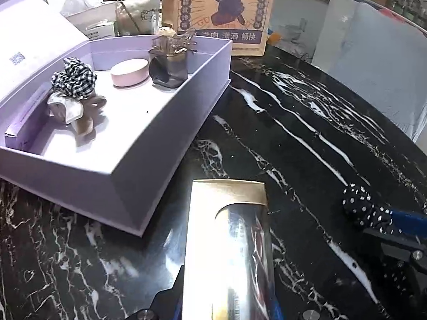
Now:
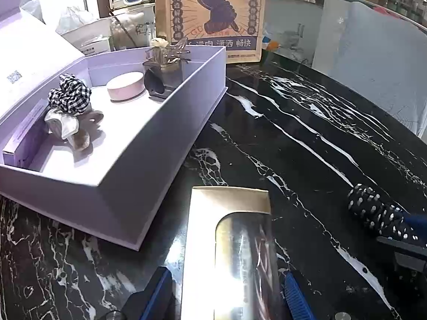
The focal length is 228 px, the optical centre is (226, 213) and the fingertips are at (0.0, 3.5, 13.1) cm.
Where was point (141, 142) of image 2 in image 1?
[150, 133]
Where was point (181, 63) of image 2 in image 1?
[187, 54]
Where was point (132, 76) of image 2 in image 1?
[137, 63]
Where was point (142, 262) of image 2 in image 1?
[145, 248]
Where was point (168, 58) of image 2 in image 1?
[175, 48]
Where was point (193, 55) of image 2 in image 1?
[200, 46]
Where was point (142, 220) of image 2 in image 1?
[146, 207]
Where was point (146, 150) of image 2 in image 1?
[154, 138]
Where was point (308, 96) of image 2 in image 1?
[309, 94]
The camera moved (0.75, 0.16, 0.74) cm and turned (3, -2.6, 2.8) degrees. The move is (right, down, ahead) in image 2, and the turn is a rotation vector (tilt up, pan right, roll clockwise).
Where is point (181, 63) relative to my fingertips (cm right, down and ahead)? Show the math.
Match in image 1: (187, 54)
Lens distortion: too large to triangulate
Depth ≈ 21.0 cm
Right of the camera ≈ -5.0 cm
Down from the camera ≈ -16.7 cm
From the fingertips = (right, down, depth) − fingertips = (-5.0, -16.7, 21.0) − (0.0, 3.5, 13.1) = (-5.0, -20.2, 7.9) cm
Between the fingers? no
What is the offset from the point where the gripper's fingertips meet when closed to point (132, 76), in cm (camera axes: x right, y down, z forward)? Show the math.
Match in image 1: (137, 63)
Lens distortion: too large to triangulate
Depth ≈ 23.3 cm
Right of the camera ≈ -11.9 cm
Down from the camera ≈ -17.4 cm
From the fingertips = (right, down, depth) − fingertips = (-11.9, -17.4, 23.3) − (0.0, 3.5, 13.1) = (-11.9, -20.9, 10.2) cm
Between the fingers? no
